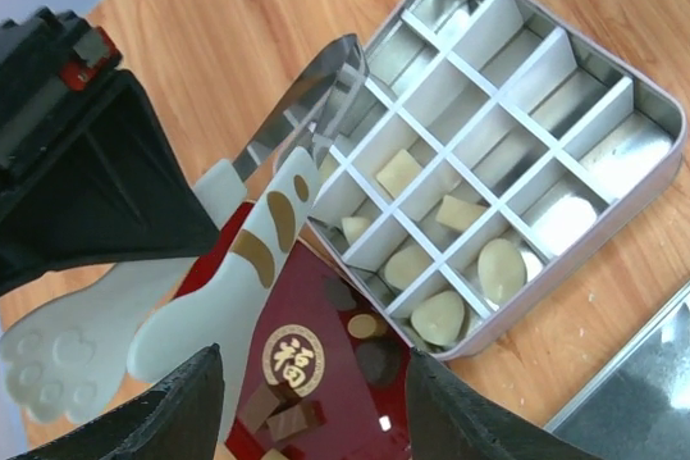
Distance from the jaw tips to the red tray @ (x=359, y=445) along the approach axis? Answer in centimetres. Approx. 8.5 centimetres.
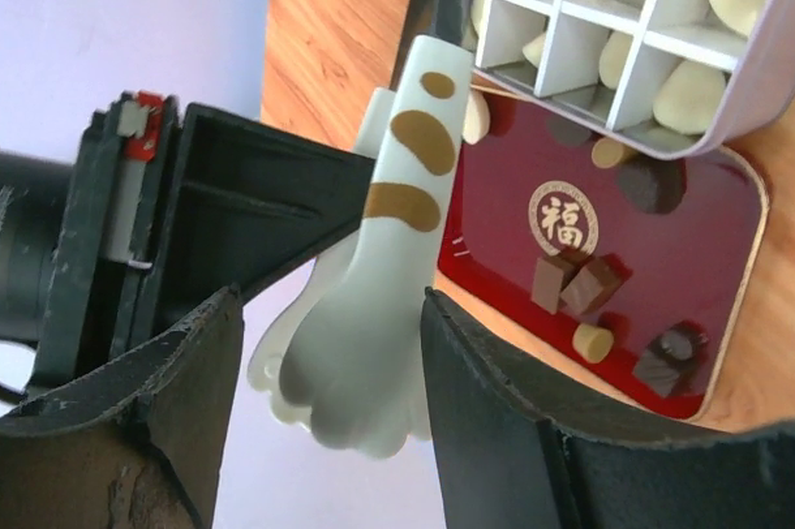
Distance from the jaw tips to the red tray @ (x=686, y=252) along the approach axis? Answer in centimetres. Approx. 10.1 centimetres.
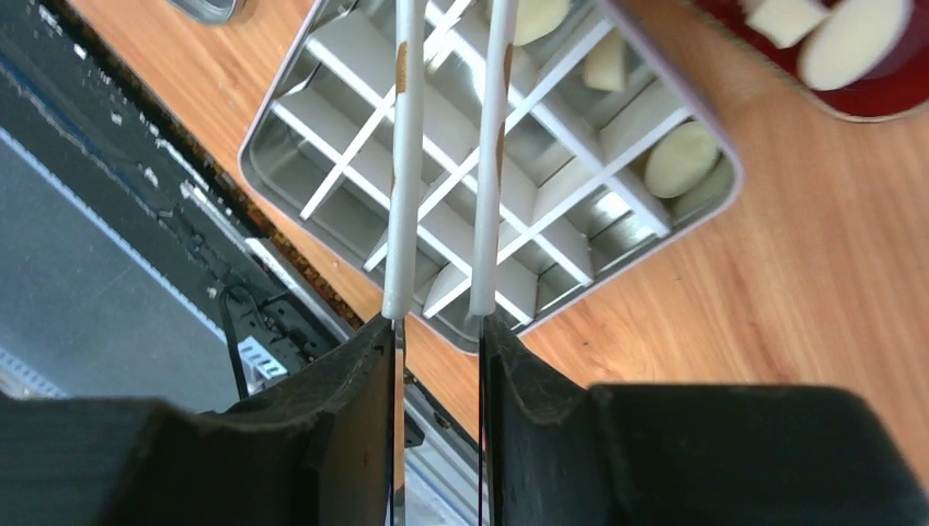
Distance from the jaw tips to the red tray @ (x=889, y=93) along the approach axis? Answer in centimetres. Approx. 10.0 centimetres.
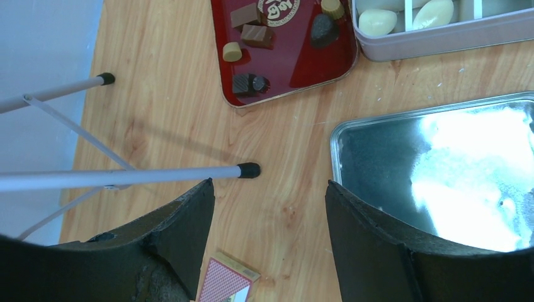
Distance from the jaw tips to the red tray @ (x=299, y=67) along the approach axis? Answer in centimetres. Approx. 19.4 centimetres.
